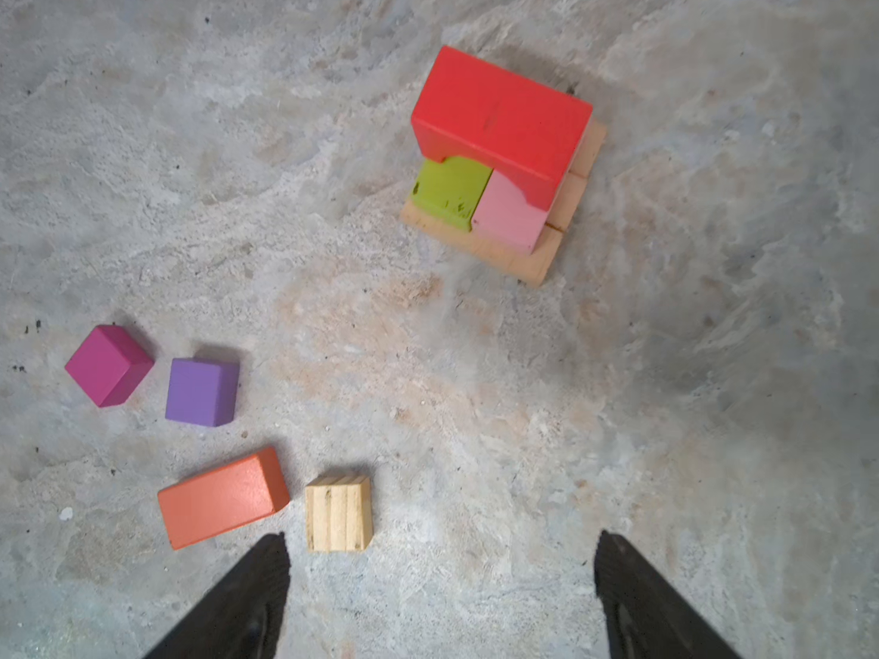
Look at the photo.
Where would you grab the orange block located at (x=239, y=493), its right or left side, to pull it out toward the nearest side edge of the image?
left
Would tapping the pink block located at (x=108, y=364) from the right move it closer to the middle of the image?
no
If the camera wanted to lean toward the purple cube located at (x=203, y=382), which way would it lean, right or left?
left
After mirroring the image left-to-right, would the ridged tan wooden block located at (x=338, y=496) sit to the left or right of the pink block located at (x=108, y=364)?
left
